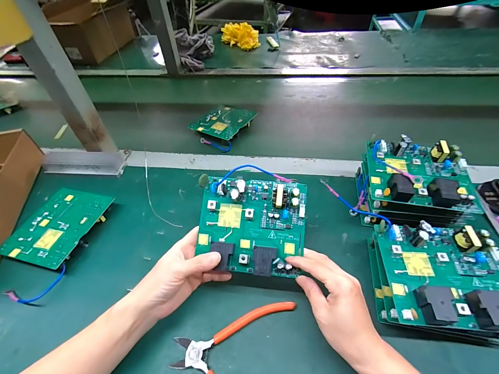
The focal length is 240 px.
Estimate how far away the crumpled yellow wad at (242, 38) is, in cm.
96.6
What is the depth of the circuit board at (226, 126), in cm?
58.2
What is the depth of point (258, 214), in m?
0.282
